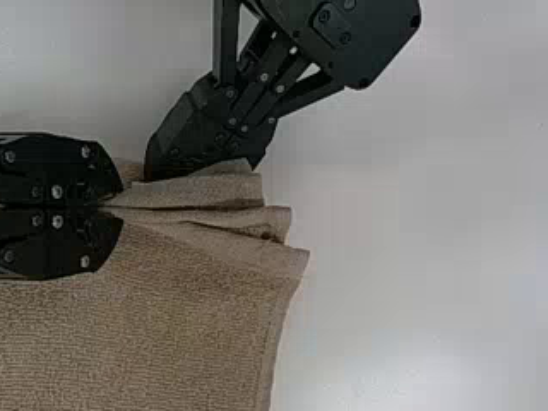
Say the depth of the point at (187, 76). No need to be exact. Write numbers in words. Twenty-five centimetres.
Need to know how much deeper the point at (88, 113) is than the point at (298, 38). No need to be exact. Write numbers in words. Six centimetres.
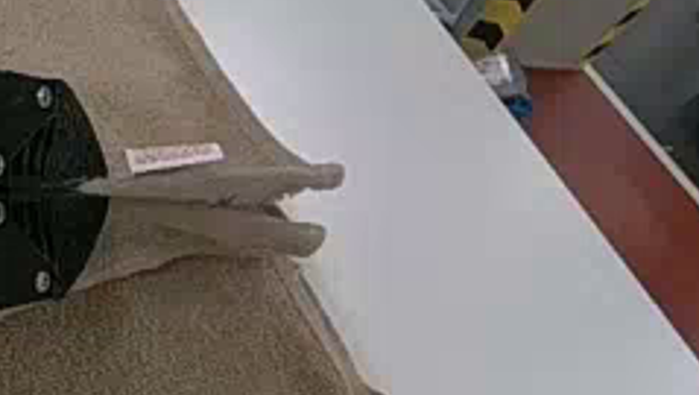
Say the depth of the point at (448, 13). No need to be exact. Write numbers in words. Two hundred forty-six centimetres.
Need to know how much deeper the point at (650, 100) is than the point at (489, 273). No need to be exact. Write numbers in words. Two hundred ninety-five centimetres.
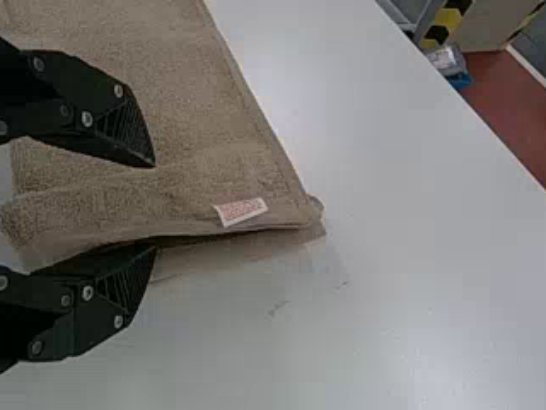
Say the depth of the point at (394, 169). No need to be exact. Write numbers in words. Thirty-three centimetres.
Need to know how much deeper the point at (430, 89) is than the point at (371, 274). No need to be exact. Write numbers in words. Sixteen centimetres.
